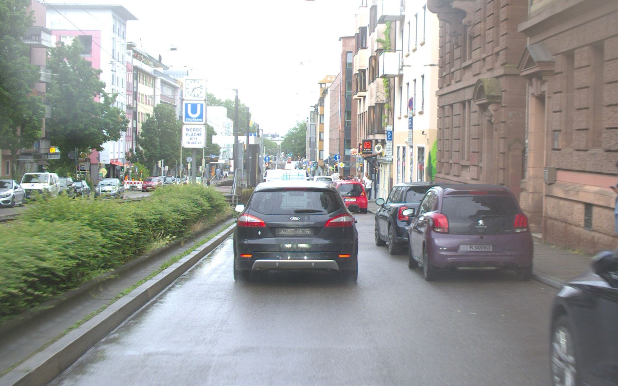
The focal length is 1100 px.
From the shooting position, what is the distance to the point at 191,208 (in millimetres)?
23216

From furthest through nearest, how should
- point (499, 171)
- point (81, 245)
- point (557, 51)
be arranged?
1. point (499, 171)
2. point (557, 51)
3. point (81, 245)

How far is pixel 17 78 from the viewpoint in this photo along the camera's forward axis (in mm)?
56483

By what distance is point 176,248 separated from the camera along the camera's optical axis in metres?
19.3

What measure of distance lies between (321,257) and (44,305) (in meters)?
4.93

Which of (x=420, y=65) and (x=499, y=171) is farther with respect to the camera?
(x=420, y=65)

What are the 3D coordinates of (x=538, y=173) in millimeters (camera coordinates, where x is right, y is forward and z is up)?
(5284, 25151, 343)

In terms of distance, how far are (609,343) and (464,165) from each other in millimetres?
31831

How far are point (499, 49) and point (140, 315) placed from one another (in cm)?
2101

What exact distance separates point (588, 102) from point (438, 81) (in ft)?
79.5

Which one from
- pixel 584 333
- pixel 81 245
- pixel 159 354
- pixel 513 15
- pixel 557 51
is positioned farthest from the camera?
pixel 513 15

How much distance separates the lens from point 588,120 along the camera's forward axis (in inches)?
846

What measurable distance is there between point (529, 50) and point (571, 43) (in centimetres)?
603

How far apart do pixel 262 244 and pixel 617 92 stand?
7951mm

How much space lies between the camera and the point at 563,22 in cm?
2325

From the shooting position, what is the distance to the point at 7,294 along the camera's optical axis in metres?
8.38

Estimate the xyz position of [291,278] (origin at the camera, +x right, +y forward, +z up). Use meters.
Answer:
(-0.20, 14.93, -1.20)

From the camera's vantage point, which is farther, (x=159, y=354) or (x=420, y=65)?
(x=420, y=65)

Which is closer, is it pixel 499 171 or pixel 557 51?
pixel 557 51

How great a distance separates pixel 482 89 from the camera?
34.2 meters

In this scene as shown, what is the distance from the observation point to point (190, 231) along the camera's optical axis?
2373 centimetres

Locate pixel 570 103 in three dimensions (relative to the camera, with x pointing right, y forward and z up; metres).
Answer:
(5.48, 22.89, 1.78)

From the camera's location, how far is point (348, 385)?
833 centimetres
